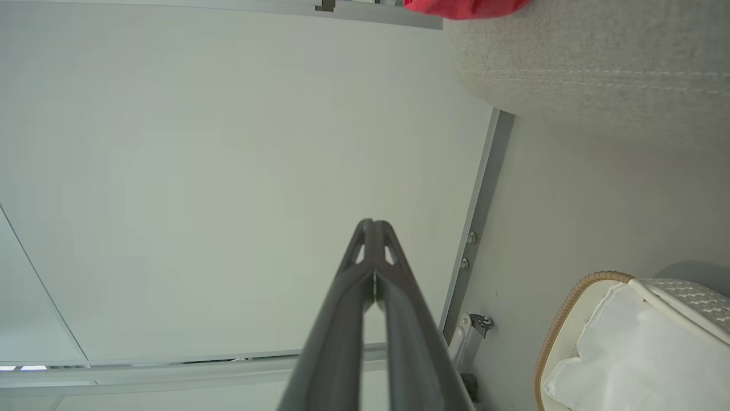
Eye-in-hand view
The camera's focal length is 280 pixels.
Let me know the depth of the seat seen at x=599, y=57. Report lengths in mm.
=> approximately 157 millimetres
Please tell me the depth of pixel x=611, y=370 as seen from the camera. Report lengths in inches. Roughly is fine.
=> approximately 17 inches
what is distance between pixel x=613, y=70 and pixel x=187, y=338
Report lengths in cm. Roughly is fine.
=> approximately 118 centimetres
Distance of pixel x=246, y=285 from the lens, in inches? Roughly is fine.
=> approximately 34 inches
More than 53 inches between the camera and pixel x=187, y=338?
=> no
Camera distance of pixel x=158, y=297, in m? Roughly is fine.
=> approximately 0.83 metres
